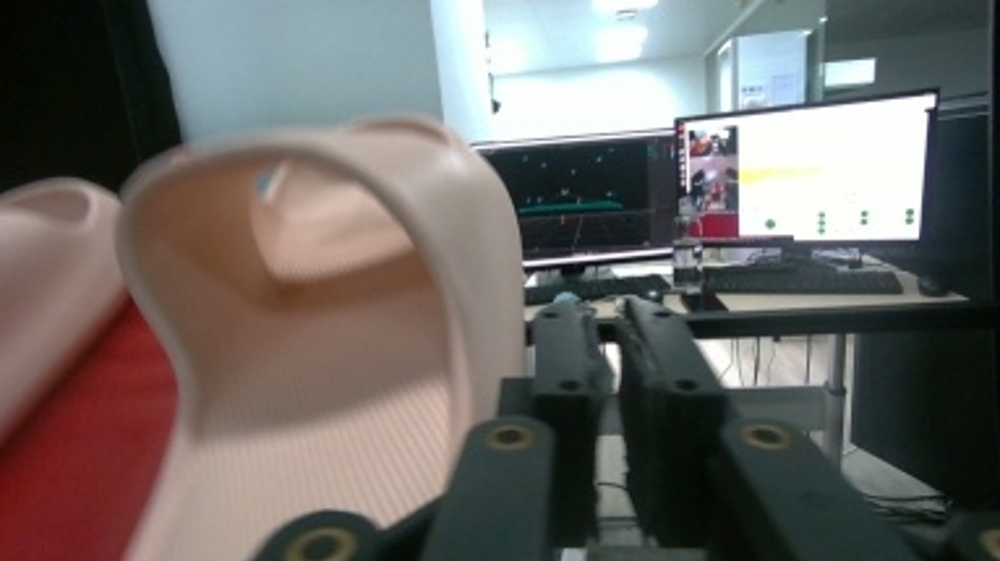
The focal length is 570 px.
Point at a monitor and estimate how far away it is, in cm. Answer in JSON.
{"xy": [588, 183], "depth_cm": 156.0}
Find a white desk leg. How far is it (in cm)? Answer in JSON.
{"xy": [836, 369], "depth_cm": 156.3}
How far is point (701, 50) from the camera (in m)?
4.49
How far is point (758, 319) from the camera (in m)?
0.96
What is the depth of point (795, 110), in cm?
141.5
